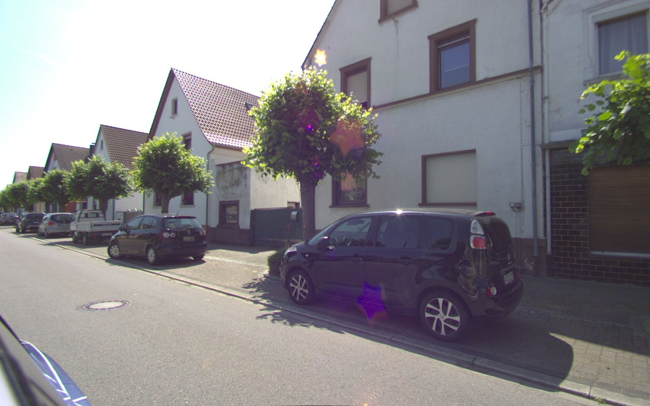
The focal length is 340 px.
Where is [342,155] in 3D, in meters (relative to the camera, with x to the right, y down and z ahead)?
(0.54, -1.08, 8.12)

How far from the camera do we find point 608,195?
748 centimetres

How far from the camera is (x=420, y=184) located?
10.1 metres

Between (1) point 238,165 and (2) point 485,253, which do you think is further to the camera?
(1) point 238,165

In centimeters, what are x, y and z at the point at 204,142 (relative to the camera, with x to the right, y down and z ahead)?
(-638, -319, 1873)

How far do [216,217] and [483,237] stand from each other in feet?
50.8

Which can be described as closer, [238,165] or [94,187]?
[238,165]

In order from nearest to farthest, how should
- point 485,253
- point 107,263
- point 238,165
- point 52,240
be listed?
point 485,253, point 107,263, point 238,165, point 52,240

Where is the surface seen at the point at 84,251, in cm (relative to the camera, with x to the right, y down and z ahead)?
(-994, 205, 1426)

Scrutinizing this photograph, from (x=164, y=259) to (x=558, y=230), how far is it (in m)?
10.5

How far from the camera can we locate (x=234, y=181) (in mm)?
16816

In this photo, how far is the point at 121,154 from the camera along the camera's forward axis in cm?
3009

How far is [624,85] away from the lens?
4.56 metres

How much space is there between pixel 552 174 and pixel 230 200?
44.1ft

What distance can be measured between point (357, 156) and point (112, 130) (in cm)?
3177

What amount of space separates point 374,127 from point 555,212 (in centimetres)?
475

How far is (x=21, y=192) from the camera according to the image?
123 feet

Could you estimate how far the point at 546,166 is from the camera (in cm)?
811

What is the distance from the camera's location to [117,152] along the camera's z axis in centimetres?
3011

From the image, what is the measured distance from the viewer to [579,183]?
768 cm

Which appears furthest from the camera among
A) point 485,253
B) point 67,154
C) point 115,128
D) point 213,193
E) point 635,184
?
point 67,154

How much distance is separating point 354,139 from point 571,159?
5.02 meters
